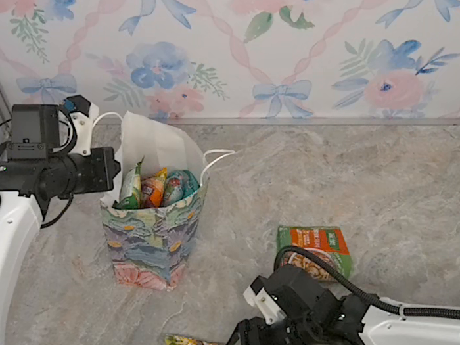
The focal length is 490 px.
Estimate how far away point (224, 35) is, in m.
1.085
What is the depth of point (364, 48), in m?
1.113
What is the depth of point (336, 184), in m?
1.114
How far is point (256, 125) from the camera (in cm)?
122.6
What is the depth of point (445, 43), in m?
1.093
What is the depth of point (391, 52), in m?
1.120
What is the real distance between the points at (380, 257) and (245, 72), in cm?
51.4
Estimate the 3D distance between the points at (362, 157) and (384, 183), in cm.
8.4
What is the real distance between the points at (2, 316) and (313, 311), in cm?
40.2
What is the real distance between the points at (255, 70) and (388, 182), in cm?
40.3
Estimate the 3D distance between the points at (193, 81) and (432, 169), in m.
0.599
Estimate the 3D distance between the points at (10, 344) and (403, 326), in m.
0.674
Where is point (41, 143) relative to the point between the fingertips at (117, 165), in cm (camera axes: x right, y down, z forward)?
-5.5, -2.5, -21.0
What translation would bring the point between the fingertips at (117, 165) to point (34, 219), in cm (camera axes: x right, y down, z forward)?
-4.0, 6.5, -27.5
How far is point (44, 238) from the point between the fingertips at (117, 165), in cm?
30.9
